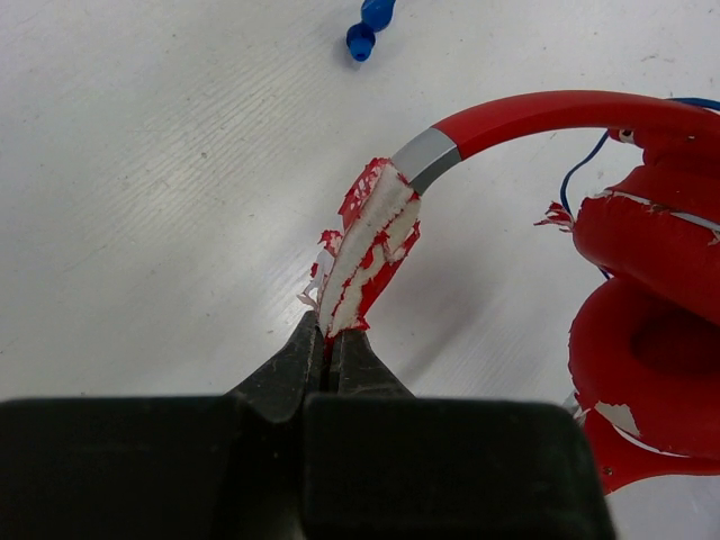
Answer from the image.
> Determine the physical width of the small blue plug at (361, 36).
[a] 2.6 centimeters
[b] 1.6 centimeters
b
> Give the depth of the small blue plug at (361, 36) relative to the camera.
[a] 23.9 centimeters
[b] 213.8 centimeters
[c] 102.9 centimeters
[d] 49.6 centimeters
a
